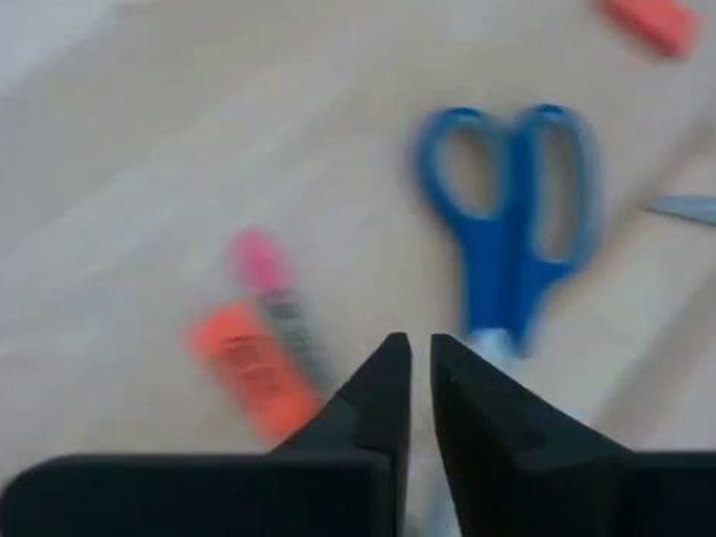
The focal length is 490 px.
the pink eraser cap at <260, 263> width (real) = 1.7 centimetres
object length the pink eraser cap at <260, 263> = 2.3 centimetres
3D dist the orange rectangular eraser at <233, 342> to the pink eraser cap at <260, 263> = 2.9 centimetres
